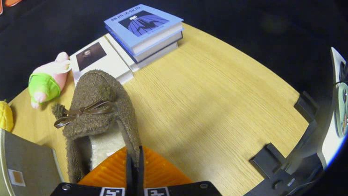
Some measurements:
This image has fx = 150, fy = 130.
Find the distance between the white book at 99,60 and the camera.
16.3 in.
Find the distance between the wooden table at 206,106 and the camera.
12.8 in.
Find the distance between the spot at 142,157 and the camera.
4.8 in.
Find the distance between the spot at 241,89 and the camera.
13.2 in.
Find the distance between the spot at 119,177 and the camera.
3.5 in.
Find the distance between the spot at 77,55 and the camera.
17.8 in.
